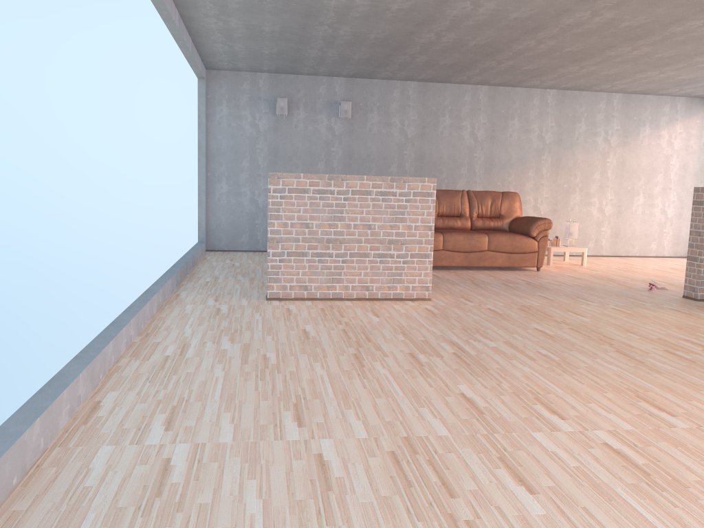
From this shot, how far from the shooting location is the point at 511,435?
2.43 m

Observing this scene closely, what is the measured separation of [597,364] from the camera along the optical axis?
3487 millimetres

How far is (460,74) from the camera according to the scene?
804cm

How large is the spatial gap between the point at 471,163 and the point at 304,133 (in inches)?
97.3

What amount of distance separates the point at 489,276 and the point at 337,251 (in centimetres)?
250

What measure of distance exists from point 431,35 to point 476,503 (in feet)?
16.8

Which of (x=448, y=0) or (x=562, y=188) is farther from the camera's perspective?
(x=562, y=188)

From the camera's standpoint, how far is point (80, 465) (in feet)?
6.76

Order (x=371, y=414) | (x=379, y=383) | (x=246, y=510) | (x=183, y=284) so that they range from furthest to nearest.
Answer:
1. (x=183, y=284)
2. (x=379, y=383)
3. (x=371, y=414)
4. (x=246, y=510)

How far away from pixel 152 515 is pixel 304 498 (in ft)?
1.46

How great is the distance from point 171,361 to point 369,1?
336cm

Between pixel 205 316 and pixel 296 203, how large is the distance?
1.23m

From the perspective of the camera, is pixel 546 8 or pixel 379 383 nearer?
pixel 379 383

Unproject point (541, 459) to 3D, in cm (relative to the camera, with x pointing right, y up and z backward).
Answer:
(69, -71, -222)

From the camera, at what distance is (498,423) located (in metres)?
2.55

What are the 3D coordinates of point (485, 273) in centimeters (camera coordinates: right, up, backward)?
(157, -11, -716)

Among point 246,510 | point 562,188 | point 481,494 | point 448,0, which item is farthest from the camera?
point 562,188

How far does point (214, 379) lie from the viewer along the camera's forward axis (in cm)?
301

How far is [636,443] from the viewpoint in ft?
7.85

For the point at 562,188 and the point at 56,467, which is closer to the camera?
the point at 56,467

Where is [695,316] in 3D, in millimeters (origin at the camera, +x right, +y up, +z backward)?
(2791, -427, -4955)

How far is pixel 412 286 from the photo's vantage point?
526cm

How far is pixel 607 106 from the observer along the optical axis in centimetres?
914
